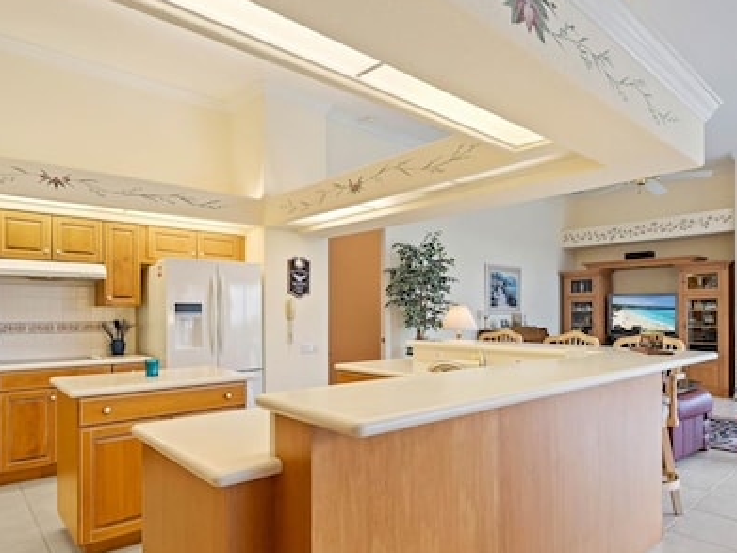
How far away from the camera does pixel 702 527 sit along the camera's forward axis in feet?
9.13

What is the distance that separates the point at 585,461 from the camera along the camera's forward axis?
6.84ft

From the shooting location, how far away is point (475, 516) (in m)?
1.57

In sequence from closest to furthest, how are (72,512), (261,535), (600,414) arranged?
(261,535)
(600,414)
(72,512)

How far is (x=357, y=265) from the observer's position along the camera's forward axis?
22.0 ft

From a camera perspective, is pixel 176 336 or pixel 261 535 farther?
pixel 176 336

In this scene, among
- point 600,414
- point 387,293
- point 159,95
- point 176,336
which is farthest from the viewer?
point 387,293

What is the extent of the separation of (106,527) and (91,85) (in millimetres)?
3894

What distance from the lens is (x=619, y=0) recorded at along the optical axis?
1.86 metres

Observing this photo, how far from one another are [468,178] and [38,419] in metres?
3.64

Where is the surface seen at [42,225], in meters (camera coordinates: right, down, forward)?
(-2.59, -0.38, 4.22)

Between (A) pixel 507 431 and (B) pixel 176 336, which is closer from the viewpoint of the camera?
(A) pixel 507 431

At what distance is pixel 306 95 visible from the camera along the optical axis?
5427mm

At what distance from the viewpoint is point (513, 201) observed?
3731 millimetres

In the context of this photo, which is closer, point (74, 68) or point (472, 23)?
point (472, 23)

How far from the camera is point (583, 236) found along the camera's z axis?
30.5ft

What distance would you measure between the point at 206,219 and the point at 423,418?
13.1ft

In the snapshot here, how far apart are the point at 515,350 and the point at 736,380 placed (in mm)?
5786

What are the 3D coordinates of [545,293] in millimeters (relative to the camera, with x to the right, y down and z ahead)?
(3247, 344, 9143)

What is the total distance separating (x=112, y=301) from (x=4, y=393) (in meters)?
1.07

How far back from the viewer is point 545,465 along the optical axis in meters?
1.87

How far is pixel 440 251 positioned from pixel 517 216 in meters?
2.55

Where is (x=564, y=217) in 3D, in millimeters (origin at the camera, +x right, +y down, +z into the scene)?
(3760, -1071, 9694)
